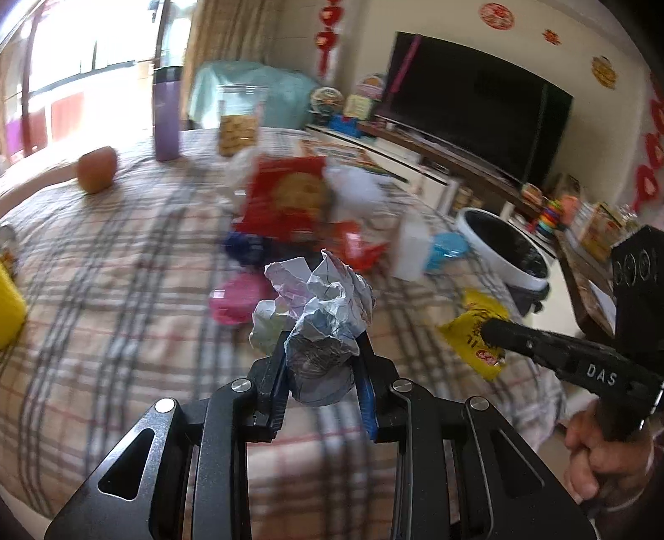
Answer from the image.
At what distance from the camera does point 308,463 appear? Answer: I'd say 11.8 cm.
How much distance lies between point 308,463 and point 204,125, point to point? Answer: Roughly 236.0 cm in a straight line.
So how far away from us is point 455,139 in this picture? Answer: Estimated at 135.0 cm.
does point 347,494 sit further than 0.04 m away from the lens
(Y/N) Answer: Y.
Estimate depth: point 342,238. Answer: Roughly 23.8 cm.
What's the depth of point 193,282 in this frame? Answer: I'd estimate 20.7 cm.
